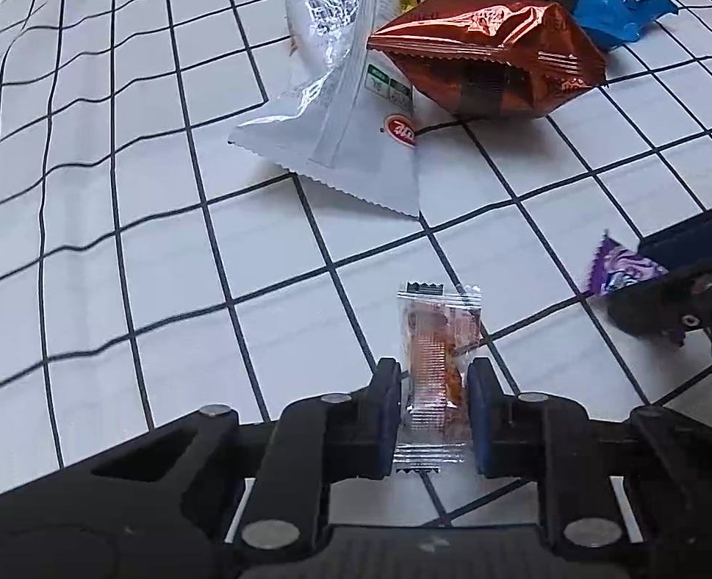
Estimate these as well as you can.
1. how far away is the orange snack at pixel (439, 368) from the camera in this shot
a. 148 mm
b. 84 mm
a
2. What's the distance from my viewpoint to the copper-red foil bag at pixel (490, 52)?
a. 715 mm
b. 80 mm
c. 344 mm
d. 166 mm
d
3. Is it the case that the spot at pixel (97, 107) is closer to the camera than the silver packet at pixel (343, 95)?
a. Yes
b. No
b
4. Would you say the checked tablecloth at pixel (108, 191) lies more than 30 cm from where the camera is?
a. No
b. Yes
a
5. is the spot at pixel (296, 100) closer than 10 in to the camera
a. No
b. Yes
b
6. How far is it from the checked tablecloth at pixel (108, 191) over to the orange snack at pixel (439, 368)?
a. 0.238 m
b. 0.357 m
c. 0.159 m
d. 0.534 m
c
